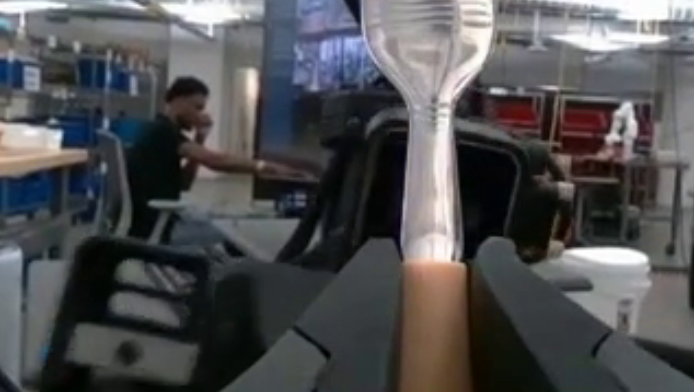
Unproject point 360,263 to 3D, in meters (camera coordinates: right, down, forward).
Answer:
(0.002, 0.009, 0.096)

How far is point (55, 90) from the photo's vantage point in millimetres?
5034

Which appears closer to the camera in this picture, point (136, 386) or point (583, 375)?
point (583, 375)

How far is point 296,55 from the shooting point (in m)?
1.346

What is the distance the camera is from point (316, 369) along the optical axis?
0.223ft

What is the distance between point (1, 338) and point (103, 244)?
1.253m

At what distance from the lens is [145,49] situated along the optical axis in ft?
17.875

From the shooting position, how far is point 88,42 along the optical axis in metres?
5.367

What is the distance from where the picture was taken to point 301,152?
4.351 feet

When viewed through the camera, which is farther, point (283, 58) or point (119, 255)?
point (283, 58)

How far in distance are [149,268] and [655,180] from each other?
232.03 inches

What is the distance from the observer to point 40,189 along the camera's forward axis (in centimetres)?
391.2

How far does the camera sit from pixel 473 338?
0.092 meters

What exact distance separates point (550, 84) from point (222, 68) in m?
2.561

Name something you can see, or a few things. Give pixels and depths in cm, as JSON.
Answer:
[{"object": "orange-handled fork", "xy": [432, 18], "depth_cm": 10.9}]

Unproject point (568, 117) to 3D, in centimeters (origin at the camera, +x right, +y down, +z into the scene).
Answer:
(173.4, -62.1, 550.3)

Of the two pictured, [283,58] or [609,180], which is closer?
[283,58]

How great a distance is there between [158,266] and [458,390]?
0.114 meters
